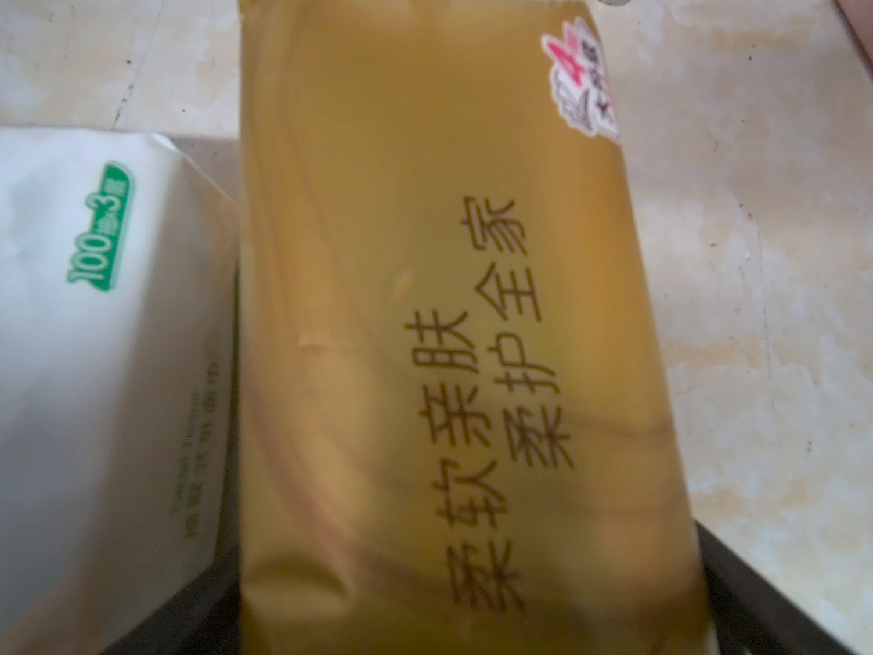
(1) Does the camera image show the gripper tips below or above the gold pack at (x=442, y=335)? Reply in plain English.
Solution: The gripper tips appear below the gold pack at (x=442, y=335) in the camera image.
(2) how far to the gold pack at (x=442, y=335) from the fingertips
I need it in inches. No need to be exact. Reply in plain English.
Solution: Distance from the claw tips to the gold pack at (x=442, y=335) is estimated at 2 inches.
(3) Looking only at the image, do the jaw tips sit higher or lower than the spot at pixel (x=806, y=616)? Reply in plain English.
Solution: The jaw tips are higher in the image.
